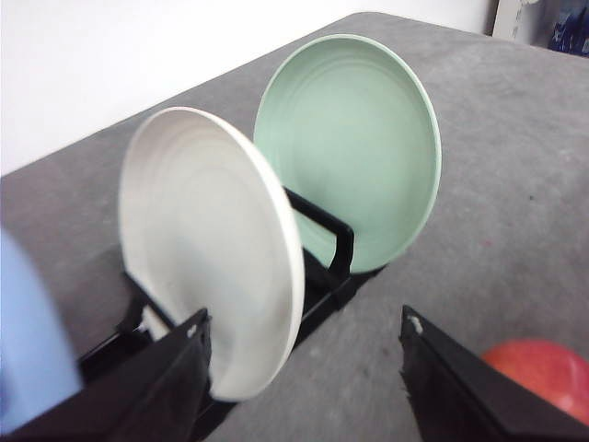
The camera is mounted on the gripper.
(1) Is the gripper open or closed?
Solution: The gripper is open, with a gap between its two dark fingers.
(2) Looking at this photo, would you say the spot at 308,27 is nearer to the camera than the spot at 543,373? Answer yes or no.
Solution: No.
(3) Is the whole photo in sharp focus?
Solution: No, the photo is somewhat soft, and the things closest to the camera look blurry.
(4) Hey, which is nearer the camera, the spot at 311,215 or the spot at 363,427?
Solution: spot at 363,427
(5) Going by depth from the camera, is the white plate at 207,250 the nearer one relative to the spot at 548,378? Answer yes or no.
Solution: No.
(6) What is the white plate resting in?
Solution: The white plate is resting in a black rack.
